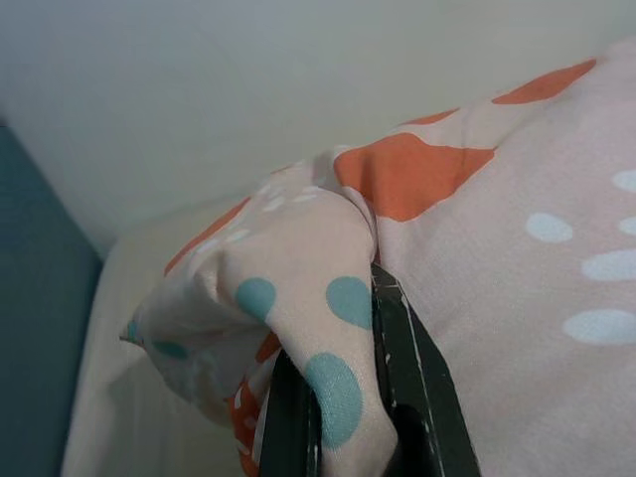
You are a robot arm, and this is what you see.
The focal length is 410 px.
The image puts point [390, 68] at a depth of 32 inches.
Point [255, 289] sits 3 inches from the camera.
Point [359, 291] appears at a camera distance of 3 inches.
